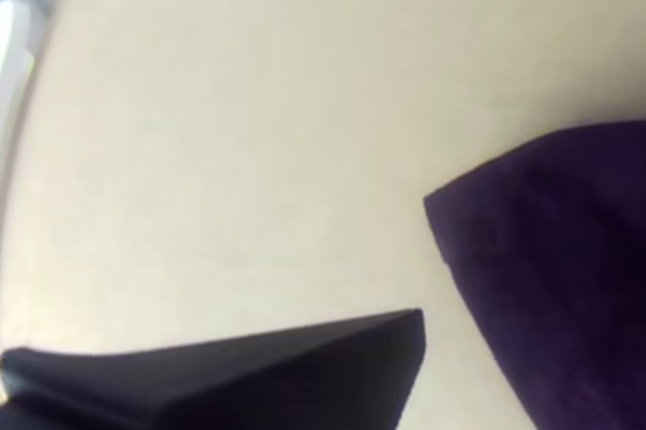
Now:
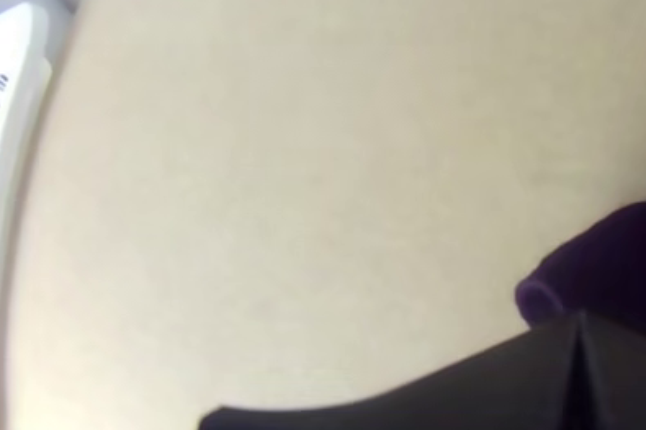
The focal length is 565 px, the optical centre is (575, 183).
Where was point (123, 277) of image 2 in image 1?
[100, 243]
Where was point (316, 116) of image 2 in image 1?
[280, 65]
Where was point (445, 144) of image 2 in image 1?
[405, 77]
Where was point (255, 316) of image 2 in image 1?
[224, 265]
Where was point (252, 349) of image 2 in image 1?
[221, 298]
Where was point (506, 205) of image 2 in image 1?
[466, 129]
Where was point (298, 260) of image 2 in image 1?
[264, 204]
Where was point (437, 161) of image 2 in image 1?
[397, 93]
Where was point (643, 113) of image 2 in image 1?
[602, 31]
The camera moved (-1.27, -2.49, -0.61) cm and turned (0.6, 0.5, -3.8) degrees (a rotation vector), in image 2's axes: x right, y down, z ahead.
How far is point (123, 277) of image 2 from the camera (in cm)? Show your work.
Same point in image 1: (100, 243)
Lens distortion: too large to triangulate
Depth ≈ 17.6 cm
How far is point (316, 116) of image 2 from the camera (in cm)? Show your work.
Same point in image 1: (280, 65)
Lens distortion: too large to triangulate
Depth ≈ 19.5 cm
